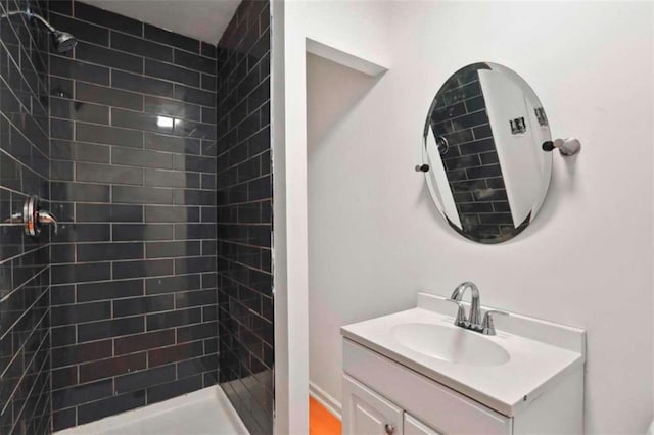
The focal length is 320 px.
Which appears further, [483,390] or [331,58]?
[331,58]

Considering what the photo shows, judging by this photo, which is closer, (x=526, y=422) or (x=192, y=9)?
(x=526, y=422)

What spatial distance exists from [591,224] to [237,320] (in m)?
1.76

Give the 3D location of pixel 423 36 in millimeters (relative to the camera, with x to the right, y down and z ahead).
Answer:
(470, -883, 1559)

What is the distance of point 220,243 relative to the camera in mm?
2236

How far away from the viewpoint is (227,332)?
6.95 ft

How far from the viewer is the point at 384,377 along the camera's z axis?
1.08 m

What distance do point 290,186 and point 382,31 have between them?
1.04 m

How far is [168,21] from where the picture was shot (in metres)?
2.04

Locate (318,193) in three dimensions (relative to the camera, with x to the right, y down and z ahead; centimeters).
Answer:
(-6, -17, 230)

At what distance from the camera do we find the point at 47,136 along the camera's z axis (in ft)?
5.77

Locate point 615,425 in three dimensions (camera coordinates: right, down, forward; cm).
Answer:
(87, 63, 97)

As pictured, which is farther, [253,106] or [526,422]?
[253,106]

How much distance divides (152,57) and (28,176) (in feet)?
3.85

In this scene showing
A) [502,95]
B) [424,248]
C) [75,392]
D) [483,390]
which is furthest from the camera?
[75,392]

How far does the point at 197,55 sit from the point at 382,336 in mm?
2198

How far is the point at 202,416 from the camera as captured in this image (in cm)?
202

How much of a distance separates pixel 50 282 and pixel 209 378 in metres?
1.15

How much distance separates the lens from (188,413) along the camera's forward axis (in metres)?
2.05

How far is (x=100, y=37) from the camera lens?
6.34 ft

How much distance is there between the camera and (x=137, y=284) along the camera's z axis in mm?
2033

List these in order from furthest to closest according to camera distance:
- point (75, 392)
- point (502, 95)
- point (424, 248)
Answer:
point (75, 392) > point (424, 248) > point (502, 95)

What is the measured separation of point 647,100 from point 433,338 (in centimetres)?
102
